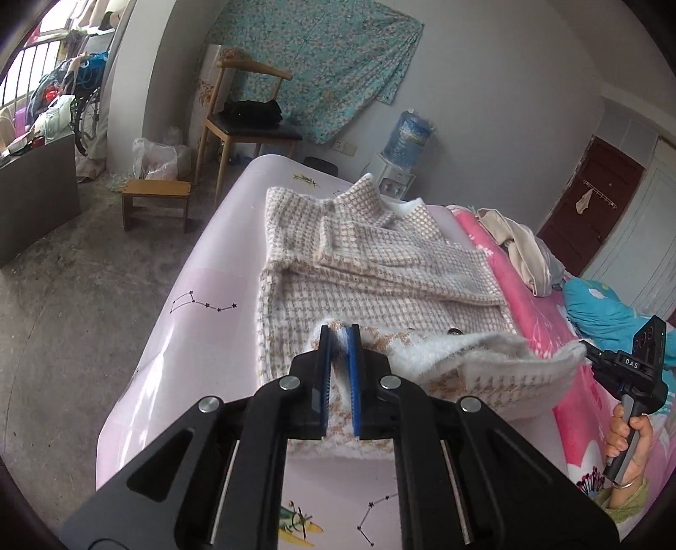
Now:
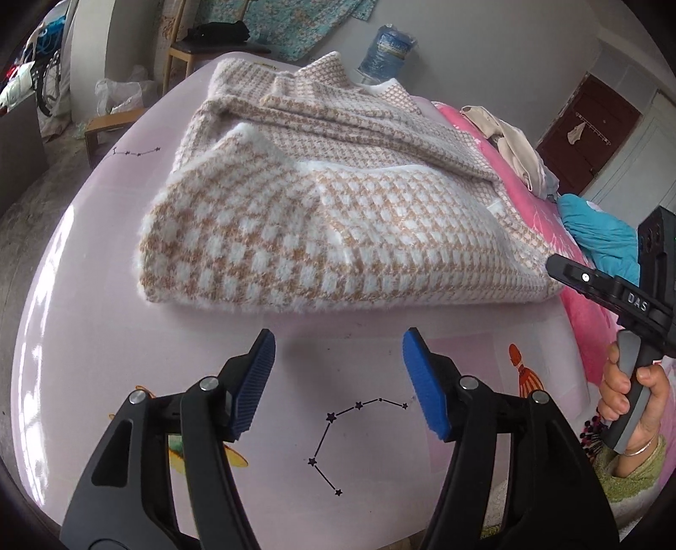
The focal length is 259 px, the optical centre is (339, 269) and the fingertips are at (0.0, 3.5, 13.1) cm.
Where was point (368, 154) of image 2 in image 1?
[400, 308]
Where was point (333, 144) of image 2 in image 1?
[373, 301]
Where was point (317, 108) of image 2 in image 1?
[361, 268]
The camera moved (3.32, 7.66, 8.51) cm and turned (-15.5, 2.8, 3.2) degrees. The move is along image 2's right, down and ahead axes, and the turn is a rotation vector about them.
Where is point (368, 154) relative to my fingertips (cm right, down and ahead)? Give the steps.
Same point in image 1: (400, 308)
Lens distortion: too large to triangulate
Depth by eye ≈ 24.5 cm
Right of the camera ≈ 3.0 cm
Down from the camera ≈ -11.8 cm
From the fingertips = (right, down, depth) − fingertips = (3.0, -11.8, 24.5) − (0.0, 3.5, 13.1) = (3.0, -15.3, 11.4) cm
Between the fingers? no
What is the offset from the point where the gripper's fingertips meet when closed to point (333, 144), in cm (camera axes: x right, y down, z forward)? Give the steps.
Same point in image 1: (373, 301)
Lens distortion: too large to triangulate
Depth by eye ≈ 23.2 cm
Right of the camera ≈ -0.6 cm
Down from the camera ≈ -12.2 cm
From the fingertips = (right, down, depth) − fingertips = (-0.6, -12.2, 23.2) − (0.0, 3.5, 13.1) = (-0.6, -15.7, 10.1) cm
Between the fingers? no
